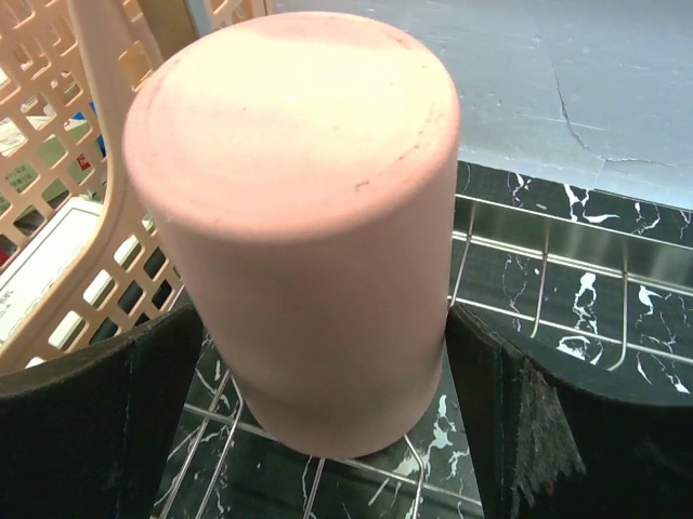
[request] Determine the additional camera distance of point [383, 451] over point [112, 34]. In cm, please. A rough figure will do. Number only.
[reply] 7
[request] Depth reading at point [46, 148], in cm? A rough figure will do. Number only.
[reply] 23
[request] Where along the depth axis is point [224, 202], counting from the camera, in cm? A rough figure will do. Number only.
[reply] 7
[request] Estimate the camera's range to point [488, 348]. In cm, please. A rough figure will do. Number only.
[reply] 11
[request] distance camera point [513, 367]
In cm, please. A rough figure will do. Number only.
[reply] 9
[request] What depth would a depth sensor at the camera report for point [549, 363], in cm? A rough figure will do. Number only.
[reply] 9
